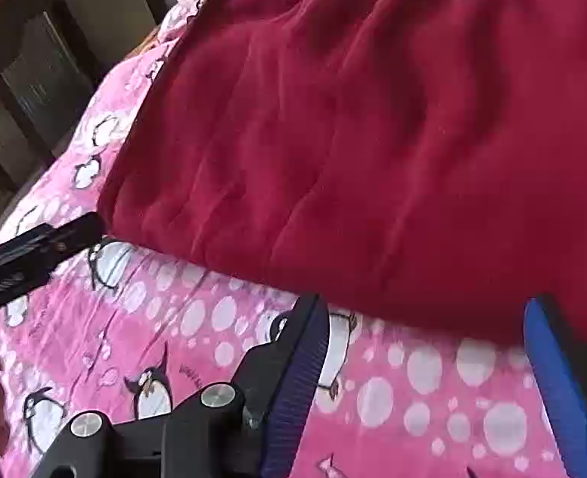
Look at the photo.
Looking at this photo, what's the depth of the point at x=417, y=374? That's 201 millimeters.
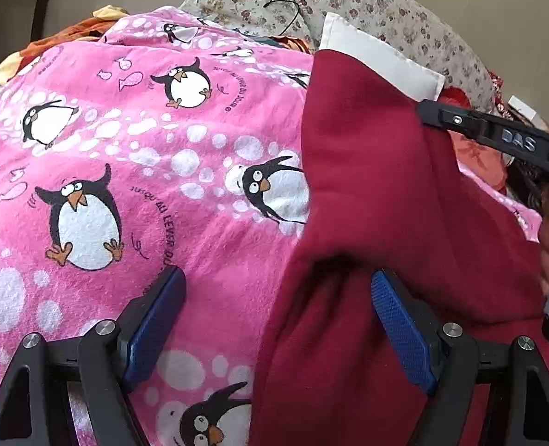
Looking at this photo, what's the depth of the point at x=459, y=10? That's 776 millimeters.
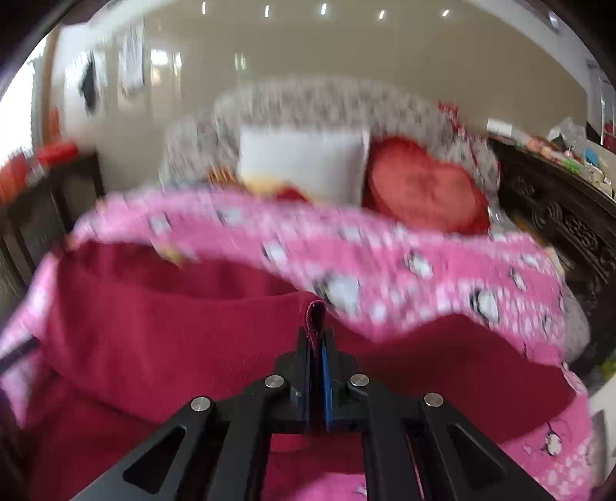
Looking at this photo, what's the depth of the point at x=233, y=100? That's 660 millimeters.
